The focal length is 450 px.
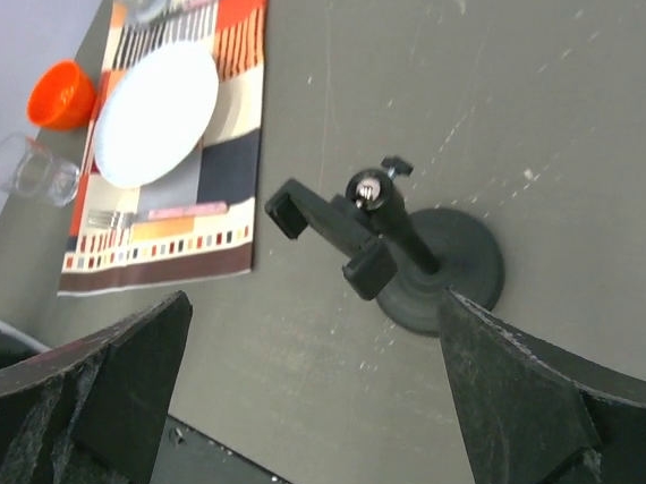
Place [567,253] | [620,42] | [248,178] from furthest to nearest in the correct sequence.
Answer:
1. [248,178]
2. [620,42]
3. [567,253]

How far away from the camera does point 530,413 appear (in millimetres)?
84

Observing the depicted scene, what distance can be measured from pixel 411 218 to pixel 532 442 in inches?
12.88

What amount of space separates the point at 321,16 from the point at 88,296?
463mm

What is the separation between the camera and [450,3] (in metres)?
0.47

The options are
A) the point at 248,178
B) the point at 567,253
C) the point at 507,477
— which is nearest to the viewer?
the point at 507,477

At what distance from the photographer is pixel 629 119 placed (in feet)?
1.17

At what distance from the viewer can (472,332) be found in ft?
0.38

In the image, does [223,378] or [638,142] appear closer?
[638,142]

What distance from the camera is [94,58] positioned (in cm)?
75.0

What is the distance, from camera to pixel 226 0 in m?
0.63

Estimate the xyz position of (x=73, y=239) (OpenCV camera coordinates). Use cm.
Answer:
(-34.1, -0.3, 60.2)

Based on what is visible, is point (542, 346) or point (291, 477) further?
point (291, 477)

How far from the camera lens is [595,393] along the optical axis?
67 mm

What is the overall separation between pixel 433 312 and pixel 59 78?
2.207 ft

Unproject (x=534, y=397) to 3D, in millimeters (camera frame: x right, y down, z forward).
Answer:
(40, 29, 83)

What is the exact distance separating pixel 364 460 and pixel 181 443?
0.19 metres

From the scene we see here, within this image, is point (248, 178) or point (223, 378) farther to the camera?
point (248, 178)

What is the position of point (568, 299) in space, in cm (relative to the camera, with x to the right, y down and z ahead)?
(18.8, 4.4, 33.7)

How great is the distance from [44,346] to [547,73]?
26.21 inches

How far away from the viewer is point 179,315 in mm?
138

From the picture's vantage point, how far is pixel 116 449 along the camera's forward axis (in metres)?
0.10
